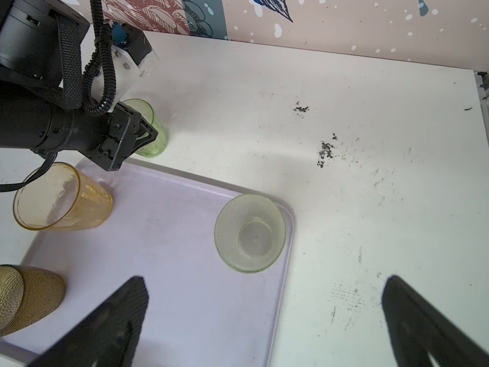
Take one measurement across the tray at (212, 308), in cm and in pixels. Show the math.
Actual size ≈ 38.7 cm
Edges: (26, 253), (279, 302)
Apparent size = √((279 − 26)² + (302 − 253)²) = 258 px
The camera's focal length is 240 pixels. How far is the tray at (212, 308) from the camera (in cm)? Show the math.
Depth = focal length × actual size ÷ apparent size = 240 × 38.7 ÷ 258 = 36.0 cm
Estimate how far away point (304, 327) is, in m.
0.328
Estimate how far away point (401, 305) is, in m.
0.082
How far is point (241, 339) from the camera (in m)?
0.322
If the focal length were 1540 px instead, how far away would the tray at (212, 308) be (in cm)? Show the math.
Depth = focal length × actual size ÷ apparent size = 1540 × 38.7 ÷ 258 = 231.0 cm
